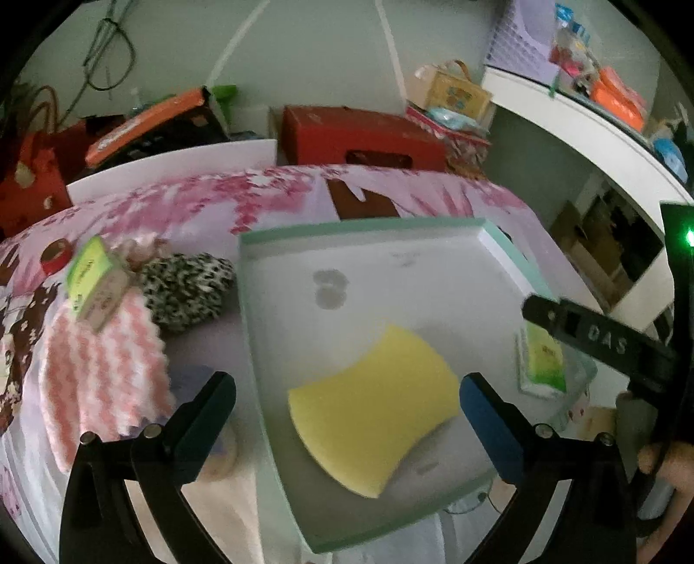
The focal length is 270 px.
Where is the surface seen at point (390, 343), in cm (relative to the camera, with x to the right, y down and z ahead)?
(2.7, 2.8, 16.1)

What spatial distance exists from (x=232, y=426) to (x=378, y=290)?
15.7cm

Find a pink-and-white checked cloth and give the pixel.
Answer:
(100, 378)

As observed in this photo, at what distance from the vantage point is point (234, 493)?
4.48 inches

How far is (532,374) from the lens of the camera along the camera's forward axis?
169mm

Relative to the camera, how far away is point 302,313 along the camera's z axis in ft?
0.66

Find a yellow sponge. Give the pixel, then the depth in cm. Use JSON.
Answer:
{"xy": [375, 410], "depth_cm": 13.2}

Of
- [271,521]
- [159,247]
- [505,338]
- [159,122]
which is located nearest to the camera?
[271,521]

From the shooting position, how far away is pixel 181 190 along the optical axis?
11.46 inches

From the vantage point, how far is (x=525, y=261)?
25.5cm

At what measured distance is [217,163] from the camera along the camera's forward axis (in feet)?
1.11

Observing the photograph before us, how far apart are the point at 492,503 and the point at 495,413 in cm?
12.6

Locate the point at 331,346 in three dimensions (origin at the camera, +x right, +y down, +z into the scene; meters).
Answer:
(-0.010, 0.034, 0.187)

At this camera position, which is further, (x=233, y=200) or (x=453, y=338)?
(x=233, y=200)

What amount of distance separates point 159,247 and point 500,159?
1129 mm

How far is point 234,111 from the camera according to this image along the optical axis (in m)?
0.49

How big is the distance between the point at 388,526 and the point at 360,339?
13.2 centimetres

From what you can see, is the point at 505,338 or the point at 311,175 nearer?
the point at 505,338

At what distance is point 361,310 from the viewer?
211mm

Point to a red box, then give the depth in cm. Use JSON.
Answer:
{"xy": [360, 135], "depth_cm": 42.8}
